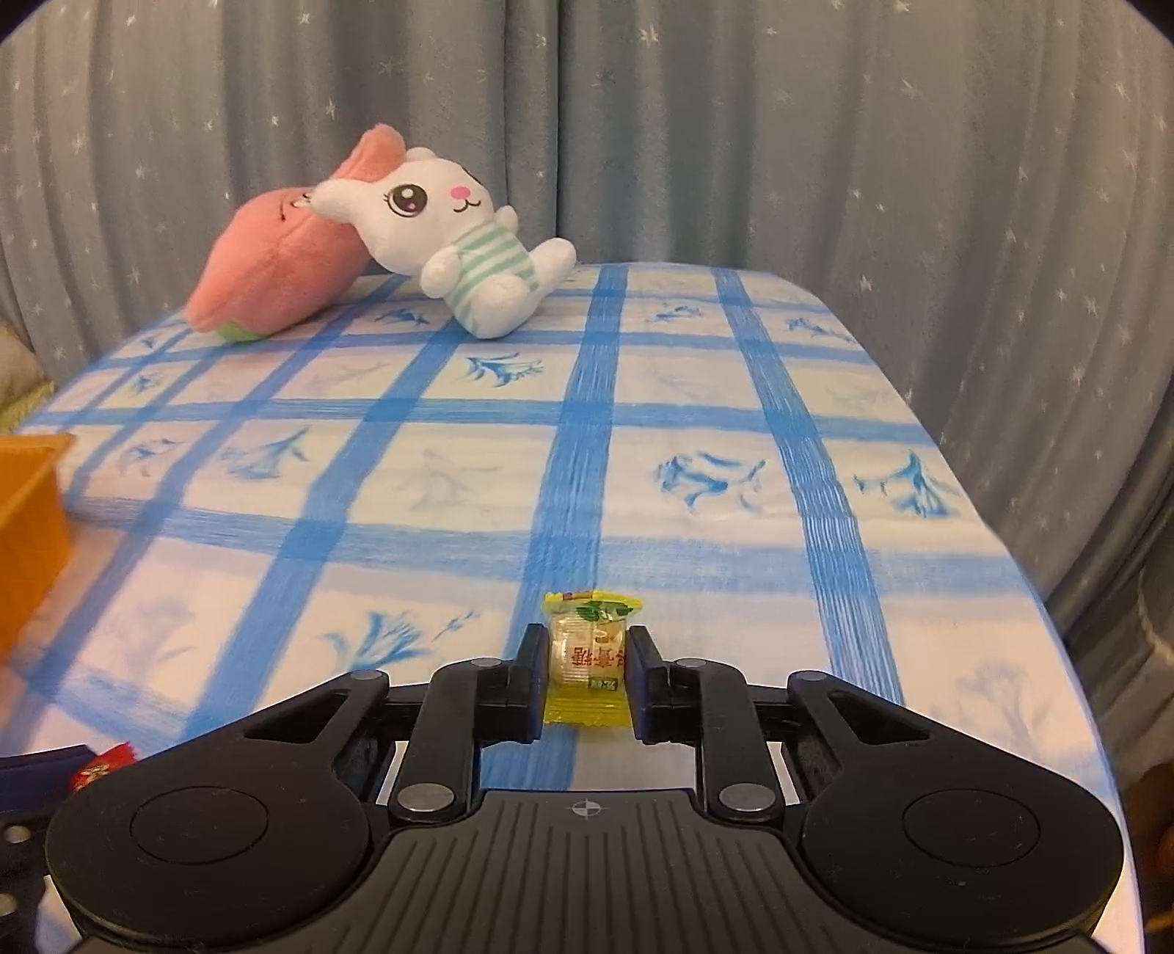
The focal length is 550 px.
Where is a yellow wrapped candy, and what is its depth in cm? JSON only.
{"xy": [589, 666], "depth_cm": 13.8}
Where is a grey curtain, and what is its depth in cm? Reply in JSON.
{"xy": [808, 147], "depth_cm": 49.9}
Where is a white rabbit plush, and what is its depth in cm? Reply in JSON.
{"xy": [456, 243], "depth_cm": 34.6}
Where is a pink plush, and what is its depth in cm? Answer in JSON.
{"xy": [279, 272], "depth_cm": 36.9}
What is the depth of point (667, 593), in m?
0.209
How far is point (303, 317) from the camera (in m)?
0.439
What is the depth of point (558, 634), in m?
0.143
